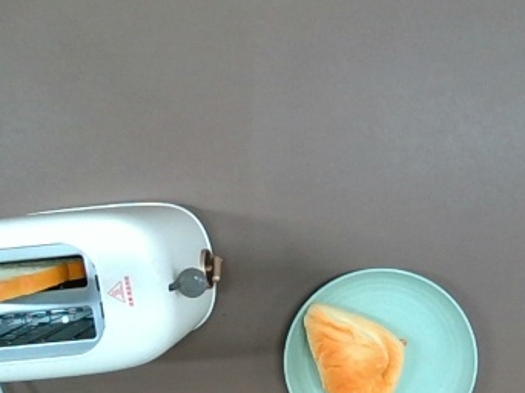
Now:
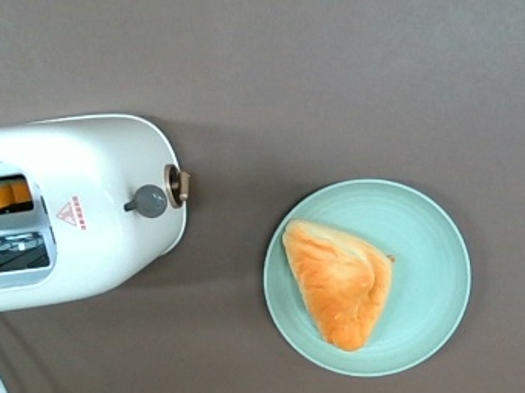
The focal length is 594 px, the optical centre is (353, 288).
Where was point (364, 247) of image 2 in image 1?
[379, 331]
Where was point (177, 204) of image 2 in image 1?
[209, 286]
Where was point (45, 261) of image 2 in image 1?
[91, 334]
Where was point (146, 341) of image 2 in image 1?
out of view
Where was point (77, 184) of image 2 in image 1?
[130, 265]
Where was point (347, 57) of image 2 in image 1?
[369, 160]
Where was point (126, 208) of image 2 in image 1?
[170, 287]
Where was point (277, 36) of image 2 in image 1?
[307, 140]
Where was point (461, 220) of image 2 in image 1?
[468, 308]
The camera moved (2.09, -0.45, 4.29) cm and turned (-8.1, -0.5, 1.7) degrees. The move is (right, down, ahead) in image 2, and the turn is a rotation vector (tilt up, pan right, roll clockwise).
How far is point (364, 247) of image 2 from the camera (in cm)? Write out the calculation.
Match in image 1: (379, 331)
Lens distortion: small
Without the rotation = (379, 331) rotated by (8.1, 0.5, -1.7) degrees = (384, 246)
Disparity in x = 384 − 364 = 20 px
Pixels from centre = 384 − 353 = 31 px
Depth = (focal length × move right − pixels from centre × move ahead) ÷ disparity = (594 × 2.09 − 31 × 4.29) ÷ 20 = (1241.46 − 132.99) ÷ 20 = 1108.47 ÷ 20 = 55.4 cm
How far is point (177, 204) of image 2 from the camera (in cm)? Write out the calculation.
Match in image 1: (209, 286)
Lens distortion: small
Without the rotation = (209, 286) rotated by (8.1, 0.5, -1.7) degrees = (212, 206)
Disparity in x = 212 − 177 = 35 px
Pixels from centre = 212 − 353 = -141 px
Depth = (focal length × move right − pixels from centre × move ahead) ÷ disparity = (594 × 2.09 − (-141) × 4.29) ÷ 35 = (1241.46 − (-604.89)) ÷ 35 = 1846.35 ÷ 35 = 52.8 cm
